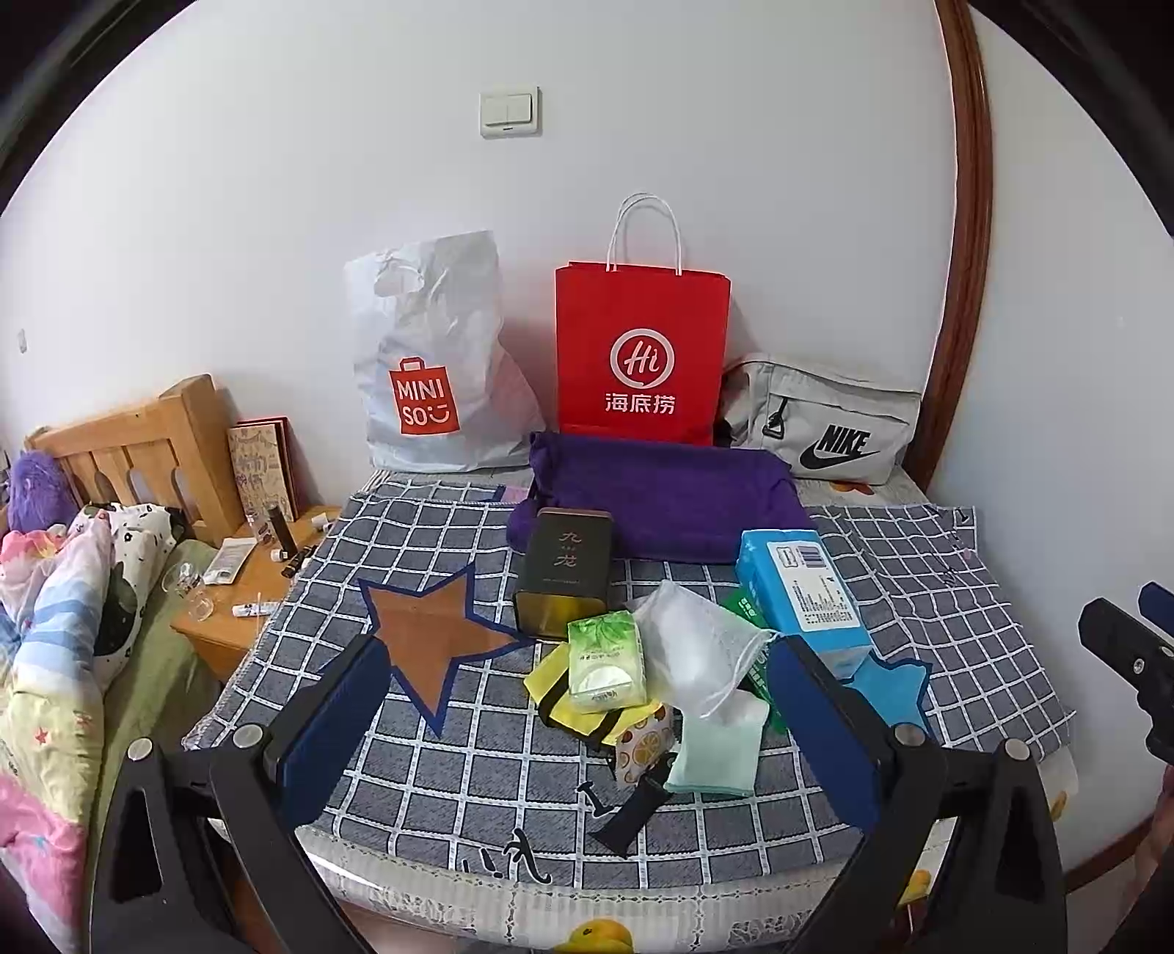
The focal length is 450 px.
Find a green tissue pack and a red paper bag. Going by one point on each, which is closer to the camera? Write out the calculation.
Green tissue pack: at (605, 667), depth ≈ 31.3 cm
Red paper bag: at (637, 332), depth ≈ 54.9 cm
Compare the depths: 31.3 < 54.9
Answer: green tissue pack
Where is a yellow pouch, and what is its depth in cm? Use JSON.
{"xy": [548, 684], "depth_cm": 33.2}
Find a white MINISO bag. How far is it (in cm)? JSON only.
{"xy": [450, 402], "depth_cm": 52.3}
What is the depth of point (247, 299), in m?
0.605
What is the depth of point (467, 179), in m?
0.521
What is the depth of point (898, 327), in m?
0.616
